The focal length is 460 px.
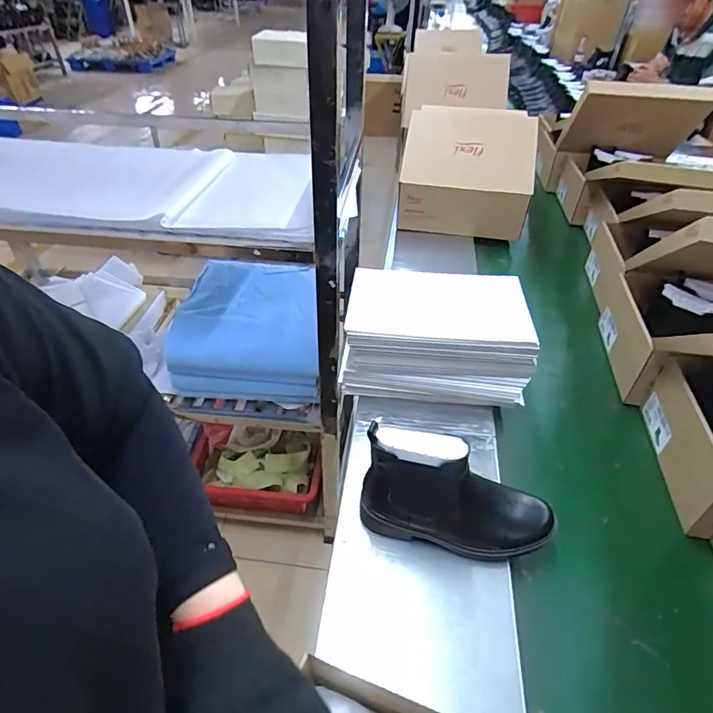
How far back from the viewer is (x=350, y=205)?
0.80 m

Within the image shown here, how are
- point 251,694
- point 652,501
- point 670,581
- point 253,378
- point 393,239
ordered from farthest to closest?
point 393,239 > point 253,378 > point 652,501 > point 670,581 > point 251,694

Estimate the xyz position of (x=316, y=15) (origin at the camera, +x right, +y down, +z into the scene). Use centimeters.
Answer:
(-4.6, -39.6, 53.7)

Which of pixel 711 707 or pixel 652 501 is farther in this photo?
pixel 652 501

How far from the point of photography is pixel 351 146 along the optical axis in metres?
1.06

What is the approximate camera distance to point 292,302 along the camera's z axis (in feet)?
3.54

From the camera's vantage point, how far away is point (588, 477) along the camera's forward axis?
70.7cm

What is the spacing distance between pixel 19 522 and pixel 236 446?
3.789 ft

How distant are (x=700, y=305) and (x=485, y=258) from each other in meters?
0.55

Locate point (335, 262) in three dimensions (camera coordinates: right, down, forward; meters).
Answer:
(-0.036, -0.160, 0.787)

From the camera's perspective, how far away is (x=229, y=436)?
1322 mm

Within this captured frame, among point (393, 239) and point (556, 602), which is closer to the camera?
point (556, 602)

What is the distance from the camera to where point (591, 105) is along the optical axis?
1.38 meters

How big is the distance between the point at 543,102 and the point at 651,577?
2472 millimetres

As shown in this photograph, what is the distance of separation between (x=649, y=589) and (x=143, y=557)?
64.6 centimetres

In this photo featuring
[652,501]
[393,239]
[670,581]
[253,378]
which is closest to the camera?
[670,581]

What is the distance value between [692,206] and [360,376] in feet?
2.42

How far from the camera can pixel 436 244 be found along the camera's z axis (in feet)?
4.30

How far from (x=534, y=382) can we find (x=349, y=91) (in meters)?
0.72

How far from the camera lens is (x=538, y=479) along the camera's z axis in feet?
2.36

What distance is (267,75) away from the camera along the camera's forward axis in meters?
2.12

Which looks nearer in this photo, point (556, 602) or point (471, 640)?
point (471, 640)

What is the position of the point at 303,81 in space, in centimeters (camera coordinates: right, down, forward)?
(-22.5, -116.7, 195.9)
